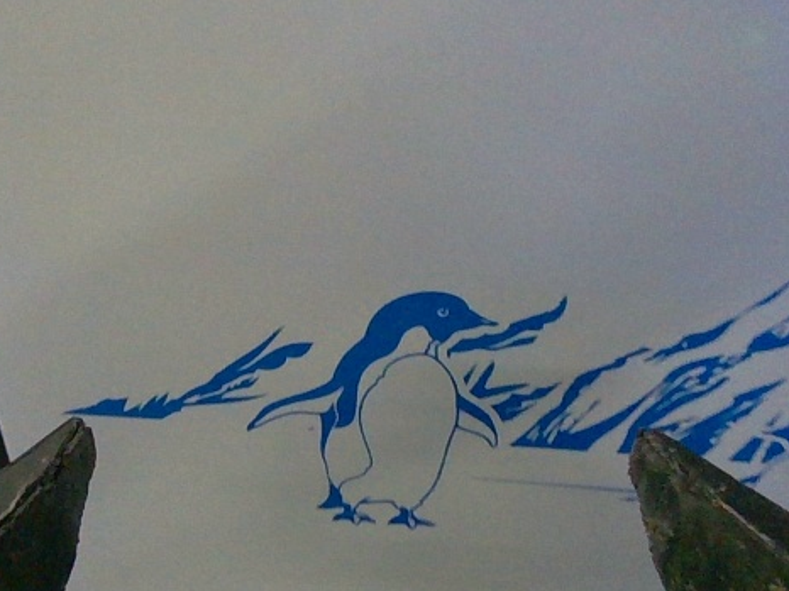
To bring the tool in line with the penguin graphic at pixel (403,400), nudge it right.
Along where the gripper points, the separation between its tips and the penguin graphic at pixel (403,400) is 120 mm.
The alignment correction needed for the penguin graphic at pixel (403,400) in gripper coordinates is 29 mm right and 84 mm down.
